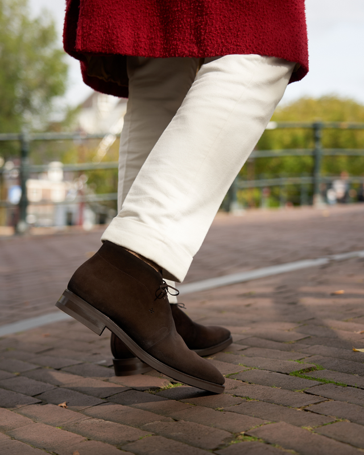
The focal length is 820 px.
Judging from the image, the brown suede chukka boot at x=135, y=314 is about 1.0ft long.
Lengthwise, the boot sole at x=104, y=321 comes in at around 1.0ft.
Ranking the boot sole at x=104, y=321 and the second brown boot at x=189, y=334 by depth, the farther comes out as the second brown boot.
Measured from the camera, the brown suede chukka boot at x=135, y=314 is 4.2ft away.
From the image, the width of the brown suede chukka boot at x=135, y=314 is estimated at 0.4ft.
